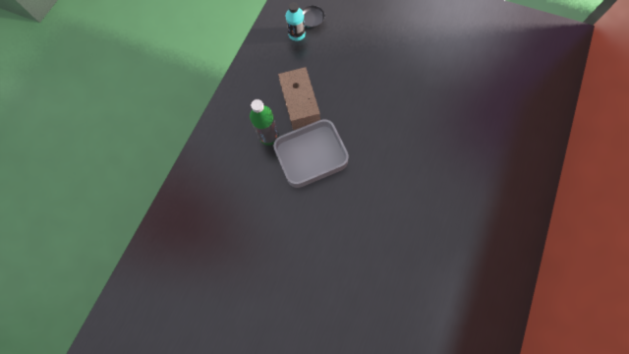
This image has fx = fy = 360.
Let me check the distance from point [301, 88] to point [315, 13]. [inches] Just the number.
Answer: 13.4
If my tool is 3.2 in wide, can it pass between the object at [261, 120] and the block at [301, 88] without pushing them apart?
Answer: no
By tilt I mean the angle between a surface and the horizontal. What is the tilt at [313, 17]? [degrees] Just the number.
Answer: 0
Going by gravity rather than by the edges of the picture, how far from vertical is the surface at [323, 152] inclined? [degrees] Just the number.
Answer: 90
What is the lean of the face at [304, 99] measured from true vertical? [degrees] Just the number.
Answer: 90
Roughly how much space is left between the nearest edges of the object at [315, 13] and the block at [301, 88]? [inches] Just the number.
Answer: 7.6
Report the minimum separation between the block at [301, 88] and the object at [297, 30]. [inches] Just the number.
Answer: 6.1
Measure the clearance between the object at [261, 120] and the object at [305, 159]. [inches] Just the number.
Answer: 0.4
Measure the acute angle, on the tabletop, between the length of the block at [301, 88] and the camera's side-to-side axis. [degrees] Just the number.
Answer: 75
